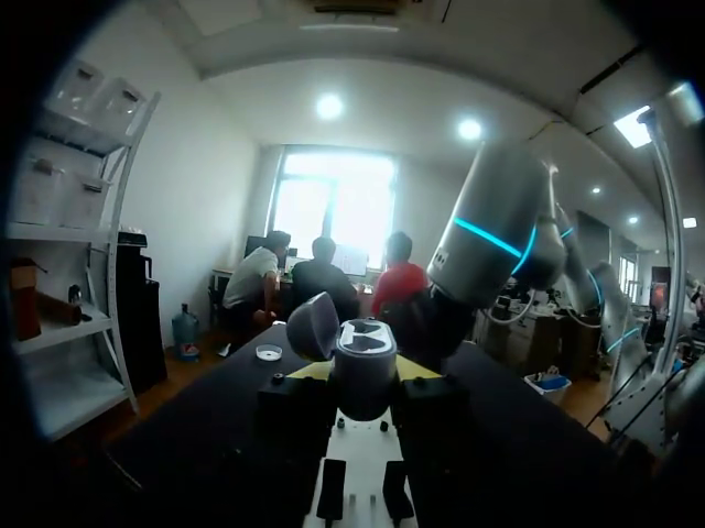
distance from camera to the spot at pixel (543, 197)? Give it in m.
~0.193 m

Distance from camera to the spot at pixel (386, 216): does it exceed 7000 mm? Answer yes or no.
No

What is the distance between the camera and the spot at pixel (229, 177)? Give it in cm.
~221.7 cm

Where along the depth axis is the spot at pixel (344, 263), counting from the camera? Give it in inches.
~109.9 in

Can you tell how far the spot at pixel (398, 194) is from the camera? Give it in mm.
~2862 mm

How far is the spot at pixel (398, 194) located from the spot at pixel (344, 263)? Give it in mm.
~1130 mm

